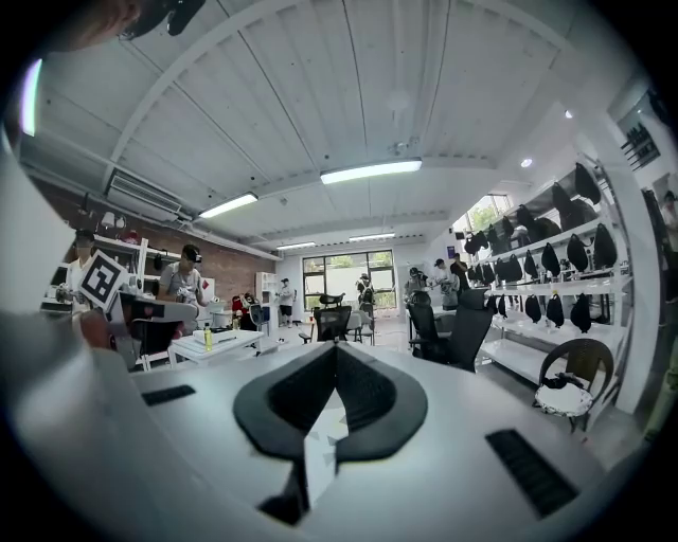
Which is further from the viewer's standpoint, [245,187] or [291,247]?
[291,247]

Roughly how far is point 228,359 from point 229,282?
135.76 inches

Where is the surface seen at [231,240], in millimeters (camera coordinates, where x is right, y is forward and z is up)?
(-2852, 3788, 657)

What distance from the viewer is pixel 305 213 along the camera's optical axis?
330.9 cm

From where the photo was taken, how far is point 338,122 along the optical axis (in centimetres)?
132.2

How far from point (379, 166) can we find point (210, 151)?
2.06m

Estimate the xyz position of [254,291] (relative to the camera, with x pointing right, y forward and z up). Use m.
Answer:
(-2.673, 4.749, -0.846)

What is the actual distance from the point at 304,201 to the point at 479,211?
603.8cm

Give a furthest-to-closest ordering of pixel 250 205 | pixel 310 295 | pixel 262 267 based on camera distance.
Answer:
pixel 262 267 → pixel 310 295 → pixel 250 205

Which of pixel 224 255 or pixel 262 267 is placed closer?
pixel 224 255

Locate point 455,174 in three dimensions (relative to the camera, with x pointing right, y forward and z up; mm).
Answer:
(1832, 1970, 1432)

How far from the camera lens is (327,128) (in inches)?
54.97

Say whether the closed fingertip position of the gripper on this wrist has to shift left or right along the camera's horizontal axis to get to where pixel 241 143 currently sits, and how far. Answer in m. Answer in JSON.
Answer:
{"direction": "left", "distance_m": 1.119}

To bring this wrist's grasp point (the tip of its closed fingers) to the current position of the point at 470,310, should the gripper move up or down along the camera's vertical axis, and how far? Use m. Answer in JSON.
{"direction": "down", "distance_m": 0.340}

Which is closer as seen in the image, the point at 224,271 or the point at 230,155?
the point at 230,155

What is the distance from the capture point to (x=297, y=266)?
4806 mm

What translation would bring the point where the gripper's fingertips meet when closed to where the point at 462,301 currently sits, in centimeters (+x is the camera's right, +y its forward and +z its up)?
(117.4, 115.3, -28.4)

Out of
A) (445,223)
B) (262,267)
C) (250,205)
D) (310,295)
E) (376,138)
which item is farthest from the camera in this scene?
(262,267)

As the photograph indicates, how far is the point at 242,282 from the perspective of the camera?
435.0 centimetres

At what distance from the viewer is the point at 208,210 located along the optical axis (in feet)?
6.67

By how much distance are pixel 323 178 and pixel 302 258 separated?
132.05 inches

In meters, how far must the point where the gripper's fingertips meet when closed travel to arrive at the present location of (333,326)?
1.86

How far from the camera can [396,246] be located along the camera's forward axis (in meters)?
4.59

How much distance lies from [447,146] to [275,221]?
3.55 m

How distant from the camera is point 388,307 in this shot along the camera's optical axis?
4.46 meters

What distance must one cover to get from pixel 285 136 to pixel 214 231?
3501 mm

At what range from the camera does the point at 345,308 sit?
6.224ft
